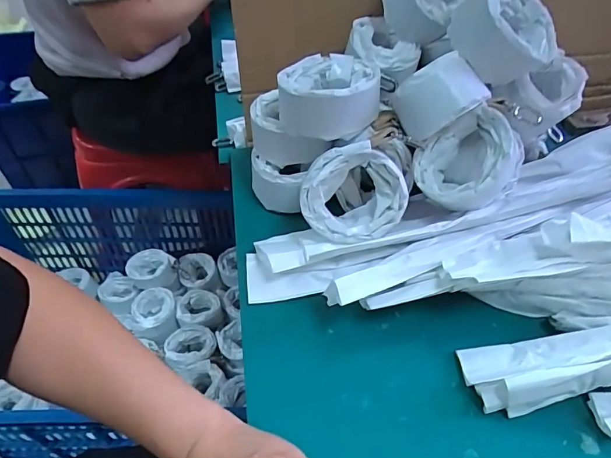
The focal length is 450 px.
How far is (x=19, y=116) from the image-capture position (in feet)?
4.23

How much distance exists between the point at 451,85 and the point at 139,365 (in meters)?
0.35

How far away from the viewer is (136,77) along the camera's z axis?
813 millimetres

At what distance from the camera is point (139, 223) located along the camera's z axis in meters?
1.05

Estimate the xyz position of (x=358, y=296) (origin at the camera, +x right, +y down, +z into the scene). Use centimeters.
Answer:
(4.6, 5.9, 38.7)

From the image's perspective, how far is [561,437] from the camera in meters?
0.37

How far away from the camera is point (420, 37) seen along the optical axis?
1.582 ft

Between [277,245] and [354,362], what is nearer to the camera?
[354,362]

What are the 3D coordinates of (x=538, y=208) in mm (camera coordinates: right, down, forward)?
(247, -21, 474)

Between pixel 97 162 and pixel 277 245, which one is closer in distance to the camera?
pixel 277 245

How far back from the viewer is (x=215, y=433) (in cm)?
32.0

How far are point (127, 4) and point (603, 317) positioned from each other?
68.1cm

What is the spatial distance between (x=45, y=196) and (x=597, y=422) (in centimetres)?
103.4

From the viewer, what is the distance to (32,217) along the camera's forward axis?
40.61 inches

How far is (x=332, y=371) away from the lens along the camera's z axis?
15.86 inches

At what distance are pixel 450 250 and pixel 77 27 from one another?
72.6 centimetres

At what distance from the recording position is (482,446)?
36.2 cm

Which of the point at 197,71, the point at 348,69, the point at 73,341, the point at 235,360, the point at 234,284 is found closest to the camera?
the point at 73,341

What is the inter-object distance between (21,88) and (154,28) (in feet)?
4.08

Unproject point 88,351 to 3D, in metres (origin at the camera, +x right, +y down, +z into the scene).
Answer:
(-0.162, 0.091, 0.334)

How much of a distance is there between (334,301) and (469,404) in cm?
14.5

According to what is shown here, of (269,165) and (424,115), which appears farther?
(269,165)

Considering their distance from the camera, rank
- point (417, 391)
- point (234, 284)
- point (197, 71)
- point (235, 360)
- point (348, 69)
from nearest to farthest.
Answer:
point (417, 391) → point (348, 69) → point (197, 71) → point (235, 360) → point (234, 284)
